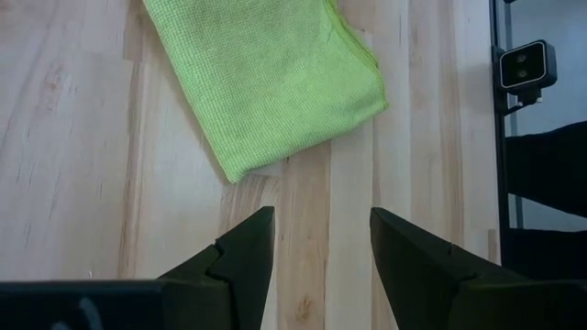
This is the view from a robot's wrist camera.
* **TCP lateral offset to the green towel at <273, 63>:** left: 27 millimeters
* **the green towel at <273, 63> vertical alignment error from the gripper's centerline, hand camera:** up: 53 millimeters
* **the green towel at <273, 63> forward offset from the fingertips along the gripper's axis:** 140 millimeters
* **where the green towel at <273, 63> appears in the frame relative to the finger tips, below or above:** above
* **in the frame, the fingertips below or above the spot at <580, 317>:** above
